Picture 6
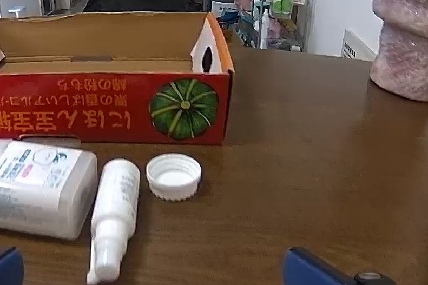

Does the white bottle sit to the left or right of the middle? Left.
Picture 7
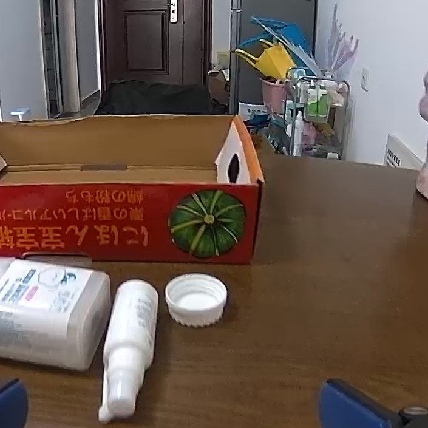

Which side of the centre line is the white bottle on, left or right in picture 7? Left.
